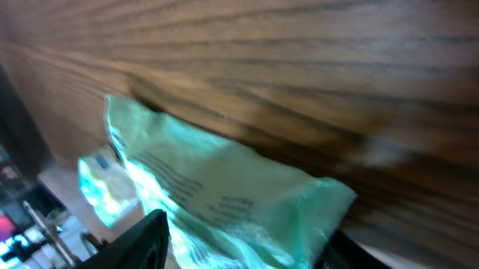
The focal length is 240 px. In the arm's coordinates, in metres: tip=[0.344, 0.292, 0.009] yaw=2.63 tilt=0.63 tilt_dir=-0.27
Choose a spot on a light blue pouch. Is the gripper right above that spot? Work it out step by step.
Light blue pouch: at (255, 213)
Spot straight below the gripper: (236, 222)
Error right in the picture ≈ 0.010 m
Error up in the picture ≈ 0.017 m
Picture right, in the arm's axes = (cos(yaw), sin(yaw)) = (cos(2.63), sin(2.63)) = (-0.872, 0.490)
Picture up, in the arm's axes = (-sin(yaw), cos(yaw)) = (-0.490, -0.872)
Move = error right * picture right + error up * picture up = 0.010 * (-0.872, 0.490) + 0.017 * (-0.490, -0.872) = (-0.017, -0.010) m
Target = tip + move = (0.344, 0.292) + (-0.017, -0.010) = (0.327, 0.282) m
Length of the move = sqrt((-0.017)^2 + (-0.010)^2) = 0.01972 m
Lined up (within 0.02 m)? 0.01972 < 0.02, so yes
